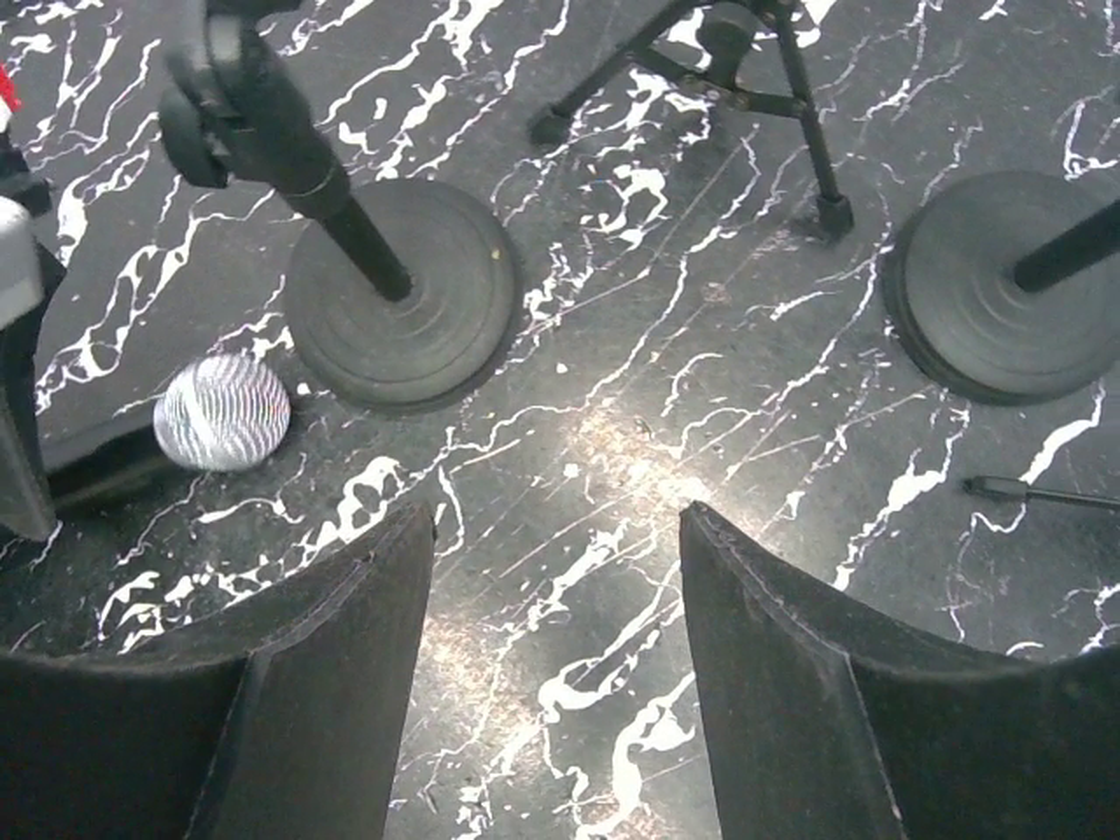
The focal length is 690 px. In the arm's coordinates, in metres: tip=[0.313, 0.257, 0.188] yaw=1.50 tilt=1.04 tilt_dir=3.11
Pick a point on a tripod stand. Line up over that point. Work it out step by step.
Tripod stand: pixel (546, 130)
Where the gripper would land: (579, 533)
Gap right in the image: about -0.016 m
Gap up in the image: about 0.194 m
Image right, in the arm's axes = (cos(yaw), sin(yaw)) = (cos(1.50), sin(1.50)) = (0.071, 0.997)
Image up, in the arm's axes = (-sin(yaw), cos(yaw)) = (-0.997, 0.071)
Move = gap right * image right + gap up * image up = -0.016 * (0.071, 0.997) + 0.194 * (-0.997, 0.071) = (-0.195, -0.002) m
New position = tip + move = (0.313, 0.257) + (-0.195, -0.002) = (0.118, 0.255) m
Length of the move = sqrt((-0.195)^2 + (-0.002)^2) = 0.195 m
Already lined up (within 0.02 m)? 0.195 >= 0.02, so no
